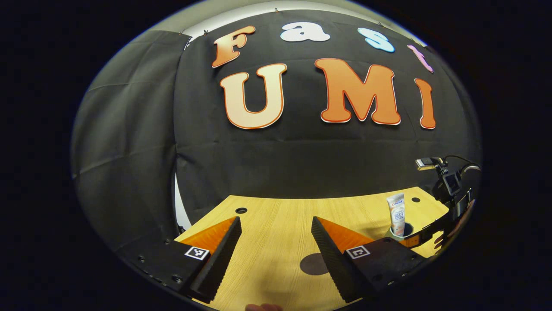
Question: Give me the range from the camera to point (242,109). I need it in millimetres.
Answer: It's 556 mm away.

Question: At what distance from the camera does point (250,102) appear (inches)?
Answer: 21.4 in or so.

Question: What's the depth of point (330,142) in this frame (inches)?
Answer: About 21.1 in from the camera.

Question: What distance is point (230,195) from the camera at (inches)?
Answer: Roughly 28.2 in.

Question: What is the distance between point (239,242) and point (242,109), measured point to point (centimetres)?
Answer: Roughly 59.0 cm.

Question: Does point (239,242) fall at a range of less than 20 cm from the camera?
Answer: No.

